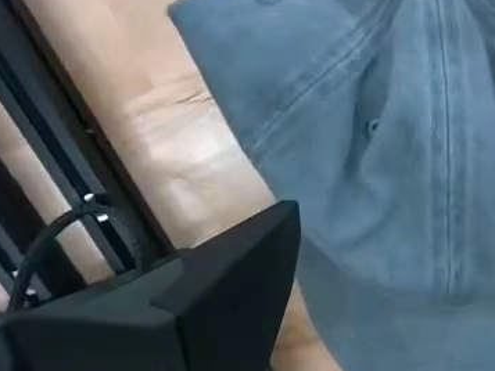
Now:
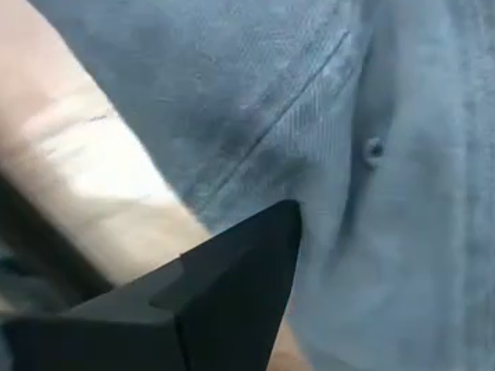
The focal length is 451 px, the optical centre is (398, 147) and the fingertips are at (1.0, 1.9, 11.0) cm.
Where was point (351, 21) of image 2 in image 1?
[362, 41]
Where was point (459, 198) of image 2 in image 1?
[427, 148]
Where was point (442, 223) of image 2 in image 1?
[416, 169]
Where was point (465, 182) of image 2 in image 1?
[431, 135]
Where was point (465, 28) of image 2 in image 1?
[436, 47]
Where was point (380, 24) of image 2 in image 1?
[384, 46]
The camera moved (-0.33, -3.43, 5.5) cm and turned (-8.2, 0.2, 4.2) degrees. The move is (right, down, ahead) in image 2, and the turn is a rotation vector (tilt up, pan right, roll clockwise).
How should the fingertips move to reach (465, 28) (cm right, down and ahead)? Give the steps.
Same point in image 1: (436, 47)
Lens distortion: small
With the camera's turn undone = (436, 47) rotated by (8.2, -0.2, -4.2) degrees = (426, -26)
Parallax in y = -26 - 28 = -54 px
Pixels from centre = -26 - 147 = -173 px
Depth = (focal length * move down - pixels from centre * move ahead) / parallax = (451 * (-3.43) - (-173) * 5.5) / (-54) = (-1546.93 - (-951.5)) / (-54) = -595.43 / (-54) = 11.0 cm
Right of the camera = (x - centre x) * depth / focal length = (465 - 398) * 11.0 / 451 = 1.6 cm
Down from the camera = (y - centre y) * depth / focal length = (28 - 147) * 11.0 / 451 = -2.9 cm
Offset = (right, down, depth) - fingertips = (1.6, -2.9, 11.0) - (1.0, 1.9, 11.0) = (0.6, -4.8, 0.0) cm
Between the fingers? no
